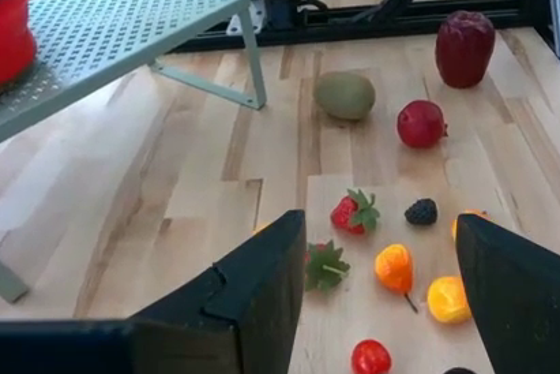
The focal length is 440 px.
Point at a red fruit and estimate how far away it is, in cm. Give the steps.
Position in the image: (466, 33)
Endpoints: (460, 88), (469, 12)
Span in the image = sqrt((469 - 460)**2 + (88 - 12)**2) = 77 px
True span ~ 8.6 cm
Depth = focal length * true span / span in the image = 440 * 8.6 / 77 = 49.1 cm
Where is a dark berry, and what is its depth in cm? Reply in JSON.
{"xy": [421, 216], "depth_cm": 36.5}
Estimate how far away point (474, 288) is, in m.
0.094
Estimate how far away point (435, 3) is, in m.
0.672
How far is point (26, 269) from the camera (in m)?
0.367
